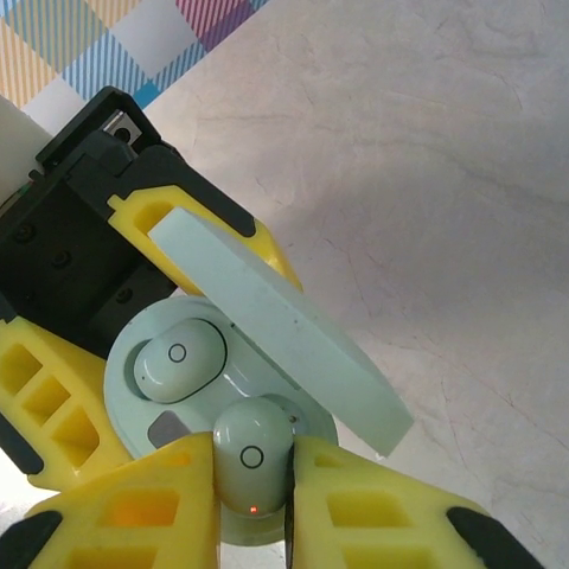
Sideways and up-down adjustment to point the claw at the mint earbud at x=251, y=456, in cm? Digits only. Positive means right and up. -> [+0.0, +1.1]
